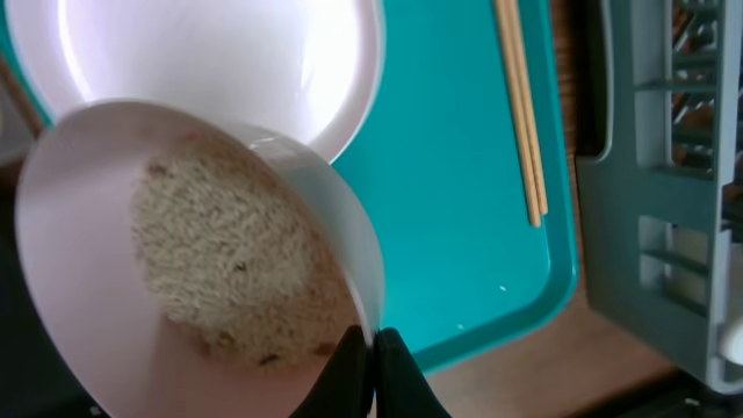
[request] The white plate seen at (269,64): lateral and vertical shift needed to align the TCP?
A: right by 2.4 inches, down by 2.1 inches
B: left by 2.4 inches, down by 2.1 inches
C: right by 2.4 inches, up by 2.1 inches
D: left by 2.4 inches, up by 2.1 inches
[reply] D
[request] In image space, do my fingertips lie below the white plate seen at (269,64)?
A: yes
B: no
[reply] A
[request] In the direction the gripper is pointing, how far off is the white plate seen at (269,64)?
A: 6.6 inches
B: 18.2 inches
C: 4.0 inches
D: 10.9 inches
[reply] A
